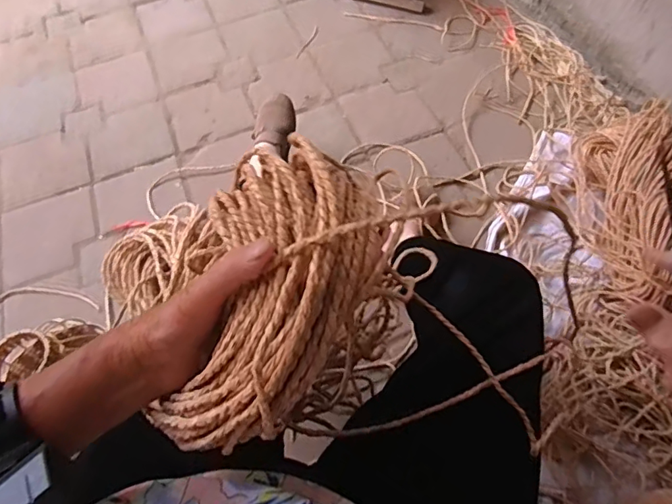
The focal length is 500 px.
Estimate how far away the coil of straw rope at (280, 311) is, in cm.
32.2
